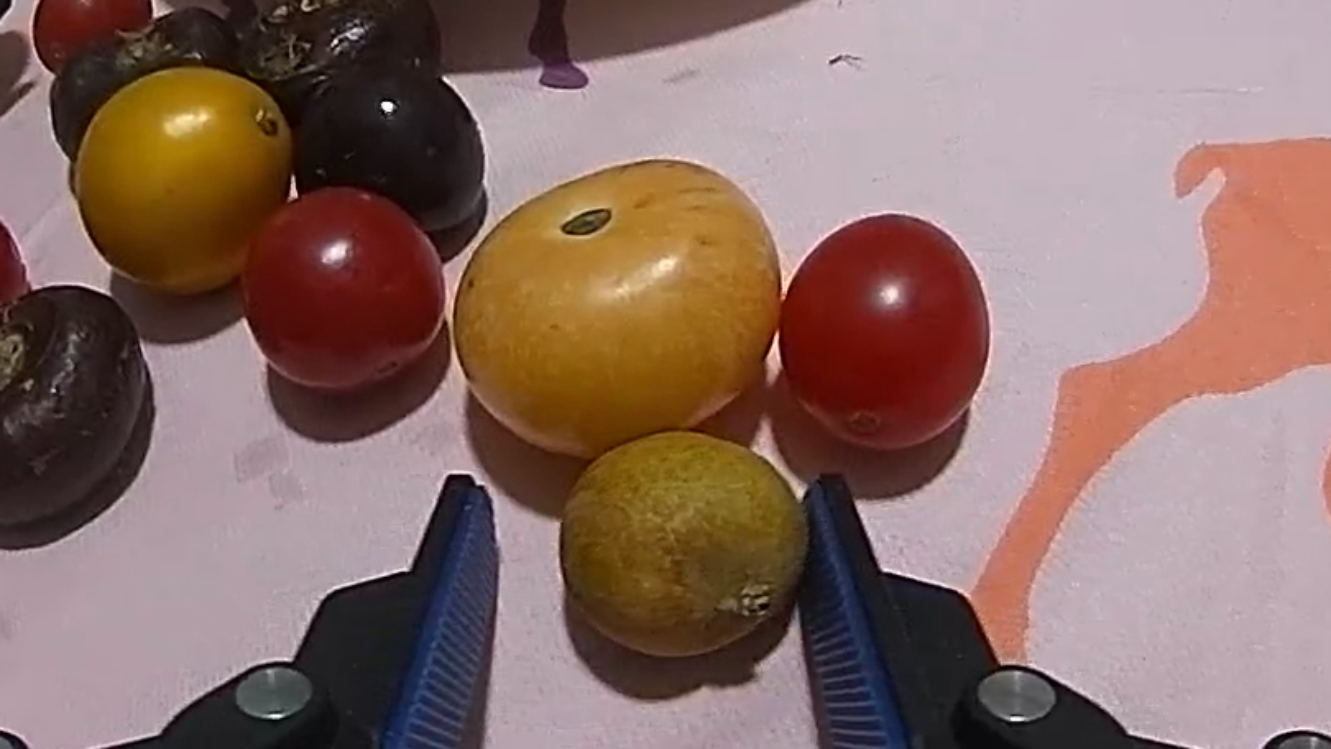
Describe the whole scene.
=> Several round fruits or vegetables in red, yellow, brownish-green and dark colours lie on a pale pink cloth with an orange pattern. A black gripper with blue ridged pads reaches in from the bottom, its jaws open on either side of a small brownish-green fruit. A larger pale-orange fruit sits just behind it, with red ones to its left and right.
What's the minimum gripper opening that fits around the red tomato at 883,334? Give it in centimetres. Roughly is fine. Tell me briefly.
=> Looks like 3 cm.
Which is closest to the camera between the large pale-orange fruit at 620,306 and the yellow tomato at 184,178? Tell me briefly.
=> The large pale-orange fruit, by the look of it.
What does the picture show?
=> An open black and blue gripper is positioned around a small brownish-green fruit, with red, yellow and dark round produce nearby on a pale pink cloth.
